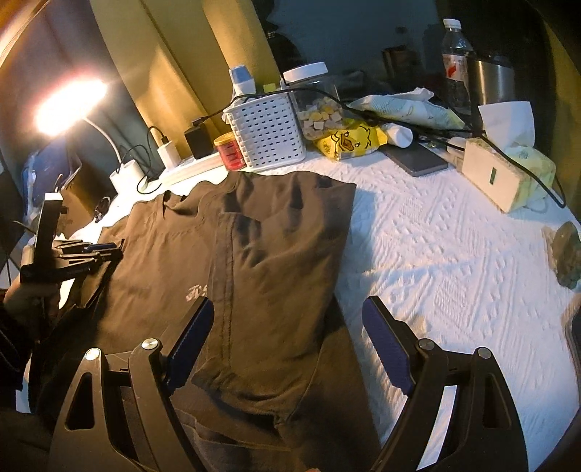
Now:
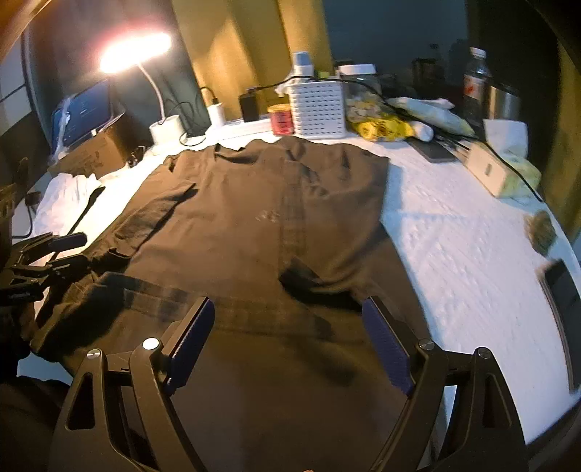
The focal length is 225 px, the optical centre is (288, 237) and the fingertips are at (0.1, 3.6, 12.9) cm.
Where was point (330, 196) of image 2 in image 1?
[267, 264]
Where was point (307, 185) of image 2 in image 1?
[238, 250]
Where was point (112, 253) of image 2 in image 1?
[65, 335]
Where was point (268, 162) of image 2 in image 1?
[207, 214]
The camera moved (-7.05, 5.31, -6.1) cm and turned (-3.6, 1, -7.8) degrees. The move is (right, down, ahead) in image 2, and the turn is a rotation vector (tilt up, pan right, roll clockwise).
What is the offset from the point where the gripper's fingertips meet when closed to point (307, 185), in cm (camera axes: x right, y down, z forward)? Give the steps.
In image 1: (238, 250)
Lens distortion: small
With the camera's turn undone = (238, 250) rotated by (3.6, -1, 7.8) degrees = (234, 229)
Disparity in x = 234 - 307 = -73 px
Pixels from centre = 234 - 288 = -54 px
Depth = (focal length * move right - pixels from centre * move ahead) / disparity = (225 * (-7.05) - (-54) * (-6.1)) / (-73) = (-1586.25 - 329.4) / (-73) = -1915.65 / (-73) = 26.2 cm
Right of the camera = (x - centre x) * depth / focal length = (307 - 288) * 26.2 / 225 = 2.2 cm
Down from the camera = (y - centre y) * depth / focal length = (185 - 237) * 26.2 / 225 = -6.1 cm
From the fingertips = (right, down, depth) - fingertips = (2.2, -6.1, 26.2) - (0.1, 3.6, 12.9) = (2.1, -9.7, 13.3) cm
Would the fingertips close on that exact spot? no
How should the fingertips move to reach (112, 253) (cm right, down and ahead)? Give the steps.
In image 1: (65, 335)
Lens distortion: too large to triangulate
Depth ≈ 22.3 cm
Right of the camera ≈ -22.8 cm
Down from the camera ≈ 2.0 cm
From the fingertips = (right, down, depth) - fingertips = (-22.8, 2.0, 22.3) - (0.1, 3.6, 12.9) = (-22.9, -1.6, 9.4) cm
Would the fingertips close on that exact spot? no
